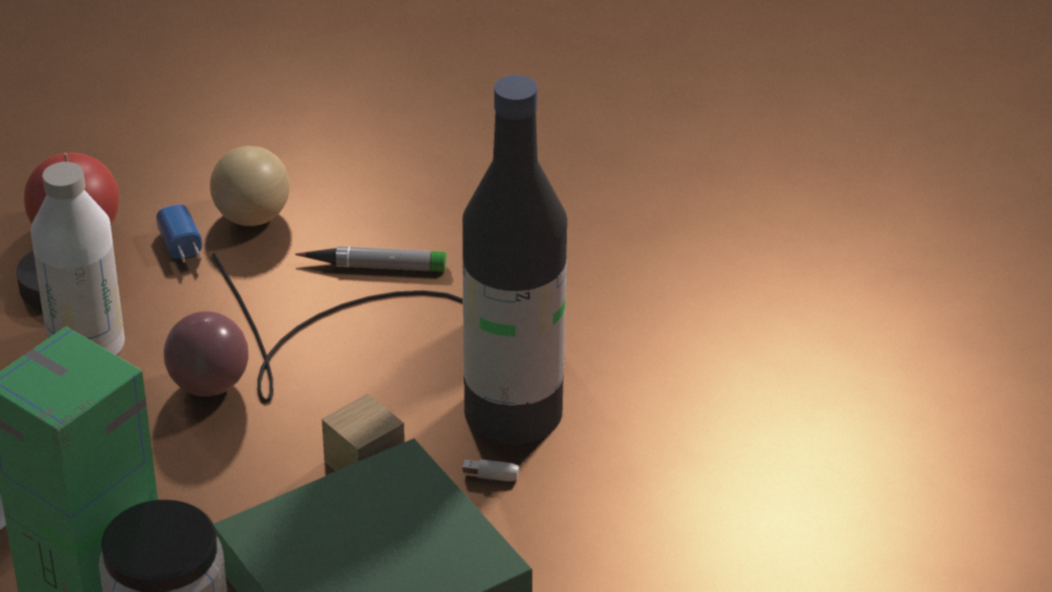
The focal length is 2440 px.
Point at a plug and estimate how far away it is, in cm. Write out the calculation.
Position in the image: (179, 232)
Edges: (167, 206), (190, 256)
Span in pixels = √((190 − 167)² + (256 − 206)²) = 55 px
Physical span ≈ 4.7 cm
Depth = focal length × physical span / span in pixels = 2440 × 4.7 / 55 = 208.5 cm
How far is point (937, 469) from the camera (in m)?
1.828
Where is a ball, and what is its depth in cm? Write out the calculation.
Position in the image: (249, 186)
Edges: (209, 186), (289, 186)
Span in pixels = 289 − 209 = 80 px
Physical span ≈ 6.6 cm
Depth = focal length × physical span / span in pixels = 2440 × 6.6 / 80 = 201.3 cm
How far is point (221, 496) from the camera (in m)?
1.799
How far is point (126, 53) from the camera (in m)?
2.249
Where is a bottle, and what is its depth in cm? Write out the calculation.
Position in the image: (76, 261)
Edges: (36, 266), (113, 254)
Span in pixels = √((113 − 36)² + (266 − 254)²) = 78 px
Physical span ≈ 5.9 cm
Depth = focal length × physical span / span in pixels = 2440 × 5.9 / 78 = 184.6 cm
